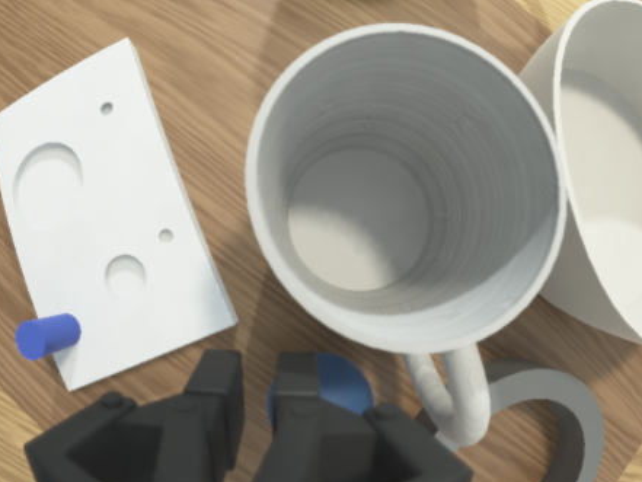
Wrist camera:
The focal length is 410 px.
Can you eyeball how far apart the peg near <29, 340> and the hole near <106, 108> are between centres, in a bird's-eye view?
9 cm
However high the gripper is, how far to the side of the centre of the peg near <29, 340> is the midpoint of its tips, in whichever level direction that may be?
9 cm
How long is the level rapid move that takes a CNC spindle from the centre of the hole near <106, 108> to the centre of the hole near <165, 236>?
6 cm
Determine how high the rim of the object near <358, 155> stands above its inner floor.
8 cm
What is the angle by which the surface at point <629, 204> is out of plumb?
90°
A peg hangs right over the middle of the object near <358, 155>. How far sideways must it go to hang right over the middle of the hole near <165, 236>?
8 cm
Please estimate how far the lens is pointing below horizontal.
85°
